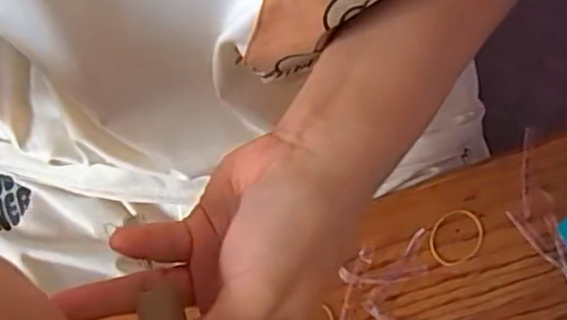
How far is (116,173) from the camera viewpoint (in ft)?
1.25

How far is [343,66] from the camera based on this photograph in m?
0.28

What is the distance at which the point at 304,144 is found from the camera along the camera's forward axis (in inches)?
9.70

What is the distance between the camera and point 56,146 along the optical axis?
0.37 m

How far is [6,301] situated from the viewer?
0.20m

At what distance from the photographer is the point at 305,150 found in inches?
9.59

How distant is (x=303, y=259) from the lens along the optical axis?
22.0 centimetres

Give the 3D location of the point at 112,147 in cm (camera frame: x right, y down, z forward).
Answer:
(-9.1, -0.6, 35.1)

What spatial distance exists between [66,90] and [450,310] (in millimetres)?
234

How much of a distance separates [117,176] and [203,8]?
4.89 inches

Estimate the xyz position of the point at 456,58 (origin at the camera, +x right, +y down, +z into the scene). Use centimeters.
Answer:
(7.4, -4.3, 28.9)

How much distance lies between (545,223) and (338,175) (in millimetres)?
201

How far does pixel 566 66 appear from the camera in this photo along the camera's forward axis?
0.54m

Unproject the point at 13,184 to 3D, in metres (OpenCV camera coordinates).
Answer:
(-0.168, 0.016, 0.411)

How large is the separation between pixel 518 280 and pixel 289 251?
20.6cm

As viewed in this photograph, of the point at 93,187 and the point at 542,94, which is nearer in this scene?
the point at 93,187

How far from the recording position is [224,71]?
1.078 ft

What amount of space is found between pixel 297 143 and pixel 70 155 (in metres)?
0.17

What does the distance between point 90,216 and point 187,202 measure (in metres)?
0.06
